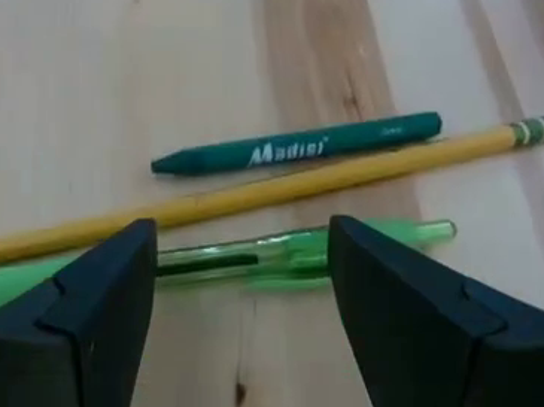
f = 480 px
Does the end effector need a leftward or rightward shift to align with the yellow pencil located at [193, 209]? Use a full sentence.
Relative to the end effector, the yellow pencil falls on the left.
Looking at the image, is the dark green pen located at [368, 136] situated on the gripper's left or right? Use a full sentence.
The dark green pen located at [368, 136] is positioned to the gripper's right.
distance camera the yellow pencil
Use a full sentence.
As far as I can tell, the yellow pencil is 5.3 inches from the camera.
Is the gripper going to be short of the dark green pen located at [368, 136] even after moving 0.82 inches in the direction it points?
yes
